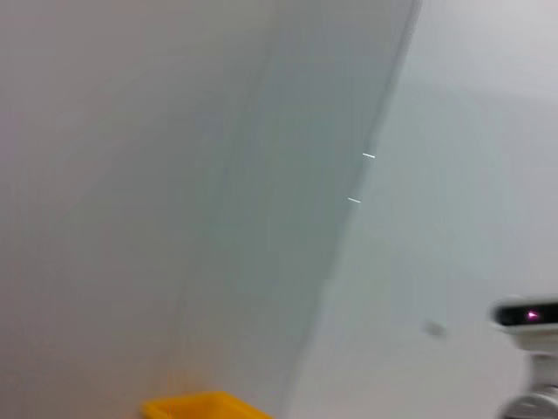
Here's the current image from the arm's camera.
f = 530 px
d_depth(point (493, 388), point (55, 396)): 366 mm
depth at point (374, 86): 815 mm
estimated depth of point (350, 181): 818 mm
